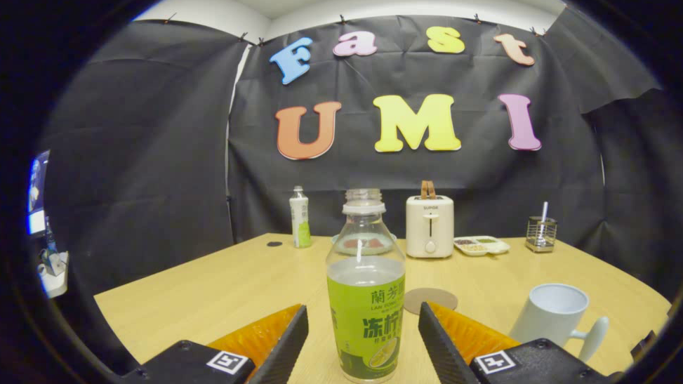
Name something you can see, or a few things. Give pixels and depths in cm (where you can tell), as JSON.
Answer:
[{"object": "divided snack tray", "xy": [481, 245], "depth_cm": 55.6}, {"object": "wire utensil holder", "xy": [540, 233]}, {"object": "uncapped bottle", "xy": [366, 295], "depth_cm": 13.8}, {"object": "bench", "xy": [206, 295], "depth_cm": 33.7}, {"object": "small capped bottle", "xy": [300, 217], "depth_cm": 70.2}, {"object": "cream toaster", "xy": [429, 226], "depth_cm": 52.4}]

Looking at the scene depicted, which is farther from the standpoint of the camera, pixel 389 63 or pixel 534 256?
pixel 389 63

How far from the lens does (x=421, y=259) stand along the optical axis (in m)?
0.533

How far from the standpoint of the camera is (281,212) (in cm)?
98.2

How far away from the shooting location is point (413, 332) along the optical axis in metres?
0.232

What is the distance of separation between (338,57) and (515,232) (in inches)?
47.14

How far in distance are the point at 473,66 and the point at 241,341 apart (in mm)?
1153

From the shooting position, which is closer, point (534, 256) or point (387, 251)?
point (387, 251)

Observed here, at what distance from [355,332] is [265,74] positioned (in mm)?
1328

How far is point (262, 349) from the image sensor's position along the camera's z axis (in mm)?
78

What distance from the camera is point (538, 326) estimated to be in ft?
0.344

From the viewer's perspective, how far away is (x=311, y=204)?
0.961 meters

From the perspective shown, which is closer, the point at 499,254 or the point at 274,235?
the point at 499,254

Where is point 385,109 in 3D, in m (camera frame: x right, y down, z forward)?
(0.170, -0.391, 0.861)

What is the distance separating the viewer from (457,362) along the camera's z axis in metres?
0.057

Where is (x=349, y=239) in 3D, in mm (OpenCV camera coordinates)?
(5, 39, 160)

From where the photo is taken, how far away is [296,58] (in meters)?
0.966

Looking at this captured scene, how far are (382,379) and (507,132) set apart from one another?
97.5 centimetres
